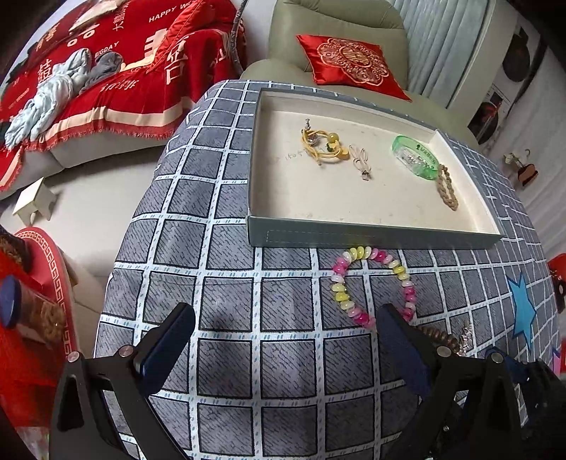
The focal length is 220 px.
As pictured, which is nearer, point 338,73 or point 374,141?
point 374,141

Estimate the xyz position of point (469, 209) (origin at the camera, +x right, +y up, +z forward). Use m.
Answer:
(0.252, 0.045, 0.219)

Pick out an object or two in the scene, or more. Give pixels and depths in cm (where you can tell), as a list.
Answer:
- small silver clip [361, 161]: 21.6 cm
- flat tray [371, 235]: 14.3 cm
- red blanket [132, 84]: 52.0 cm
- green bangle [416, 156]
- yellow cord bracelet [320, 143]
- tan braided bracelet [446, 188]

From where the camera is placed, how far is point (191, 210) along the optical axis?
0.528 feet

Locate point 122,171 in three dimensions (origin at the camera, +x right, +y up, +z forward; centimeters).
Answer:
(-86.8, 37.9, 88.2)

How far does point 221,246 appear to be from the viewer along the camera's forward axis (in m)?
0.153

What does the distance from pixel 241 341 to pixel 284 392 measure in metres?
0.042

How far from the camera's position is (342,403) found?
0.106 m

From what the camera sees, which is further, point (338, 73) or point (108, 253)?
point (108, 253)

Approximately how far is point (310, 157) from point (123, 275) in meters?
0.196

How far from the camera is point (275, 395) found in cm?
10.7

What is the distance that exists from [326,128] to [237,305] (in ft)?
0.756

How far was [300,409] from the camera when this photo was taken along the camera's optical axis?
10.2 cm

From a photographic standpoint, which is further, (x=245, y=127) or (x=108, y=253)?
(x=108, y=253)

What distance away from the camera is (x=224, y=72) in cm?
54.2

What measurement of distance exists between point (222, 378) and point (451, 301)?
0.194m

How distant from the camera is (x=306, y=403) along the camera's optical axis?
104 mm

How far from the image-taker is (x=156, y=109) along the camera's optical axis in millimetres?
584
